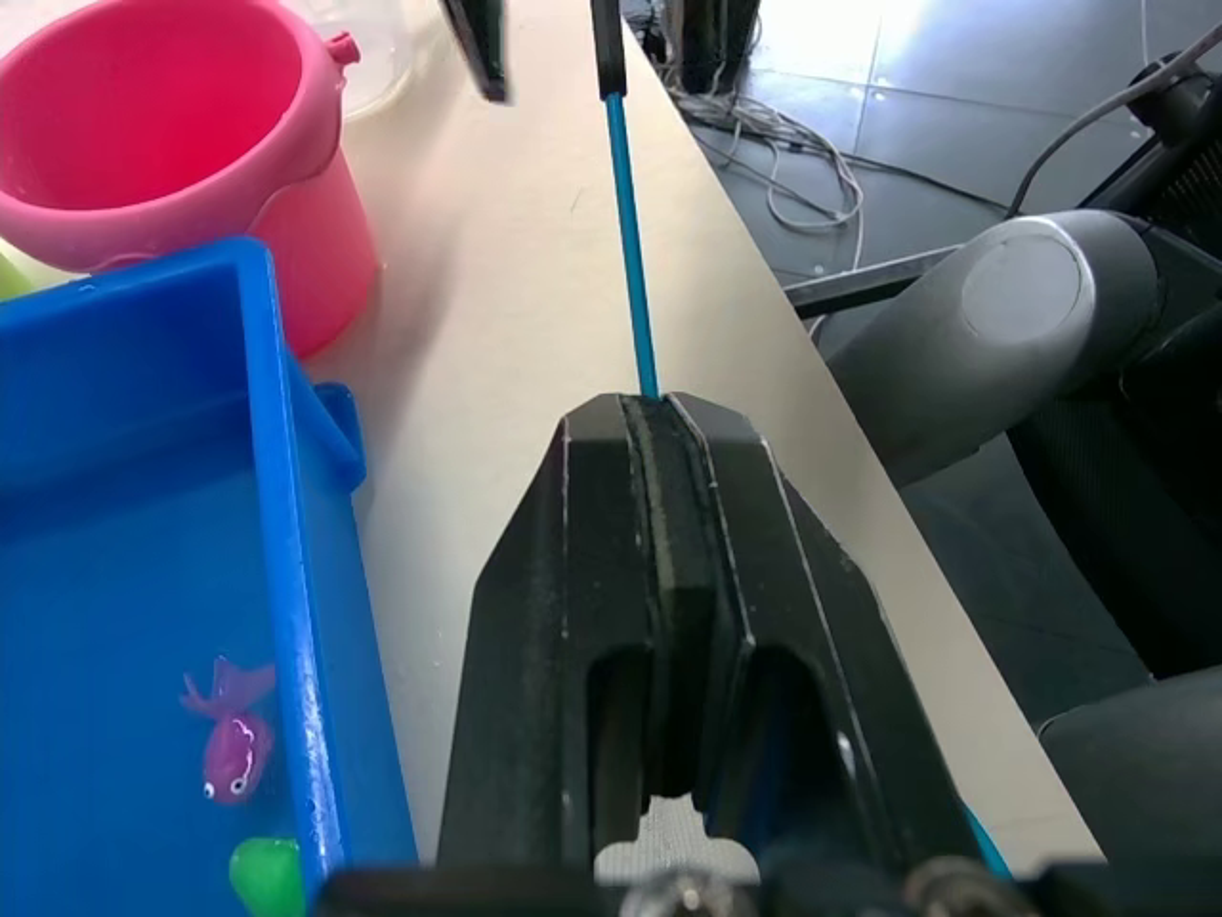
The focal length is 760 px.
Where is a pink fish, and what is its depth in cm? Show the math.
Pixel: (239, 744)
Edge pixels: (223, 803), (228, 662)
Span in the image = √((228 − 223)² + (803 − 662)²) = 141 px
Real span ≈ 4.0 cm
Distance from the camera = focal length × real span / span in the image = 760 × 4.0 / 141 = 21.6 cm
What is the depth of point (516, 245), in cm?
34.0
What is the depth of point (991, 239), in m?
0.378
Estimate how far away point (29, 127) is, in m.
0.258
